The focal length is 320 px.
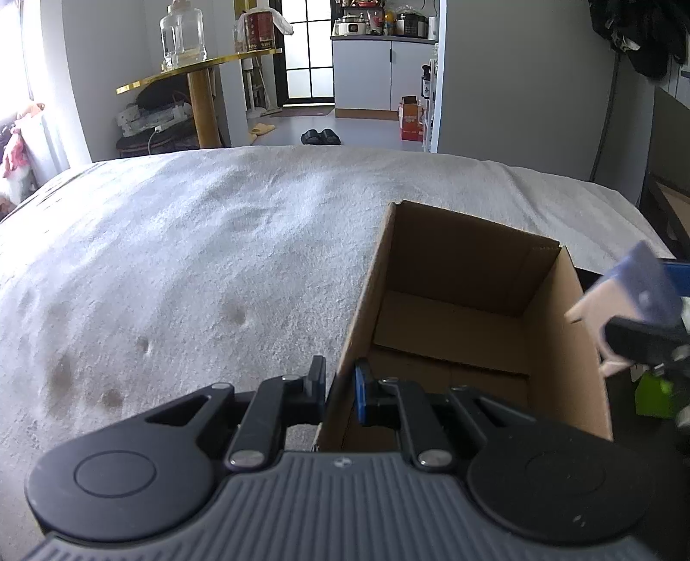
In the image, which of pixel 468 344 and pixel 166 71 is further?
pixel 166 71

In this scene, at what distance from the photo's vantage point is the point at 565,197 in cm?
45.4

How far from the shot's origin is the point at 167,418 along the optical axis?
71 mm

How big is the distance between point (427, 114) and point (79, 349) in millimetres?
1782

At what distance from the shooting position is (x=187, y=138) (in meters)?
1.15

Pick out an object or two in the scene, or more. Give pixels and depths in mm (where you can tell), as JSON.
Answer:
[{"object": "glass jar", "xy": [181, 34]}, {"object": "green cube", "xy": [653, 395]}, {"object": "white bedspread", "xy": [194, 268], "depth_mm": 330}]

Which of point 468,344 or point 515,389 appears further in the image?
point 468,344

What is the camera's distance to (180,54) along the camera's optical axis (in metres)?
0.54

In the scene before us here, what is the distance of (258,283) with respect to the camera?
307mm

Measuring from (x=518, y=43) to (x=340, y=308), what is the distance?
1.41m

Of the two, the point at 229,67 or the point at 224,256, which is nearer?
the point at 224,256

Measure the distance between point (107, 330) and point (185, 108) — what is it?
1.29 metres

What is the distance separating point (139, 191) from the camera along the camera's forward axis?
52.2cm

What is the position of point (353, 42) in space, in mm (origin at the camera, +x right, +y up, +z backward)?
(104, 1810, -1870)

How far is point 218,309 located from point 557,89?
1.55 metres

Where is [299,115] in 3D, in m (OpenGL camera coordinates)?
(-0.340, 1.438, -2.423)

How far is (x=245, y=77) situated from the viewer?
229.5 cm

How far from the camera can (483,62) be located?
3.291 feet
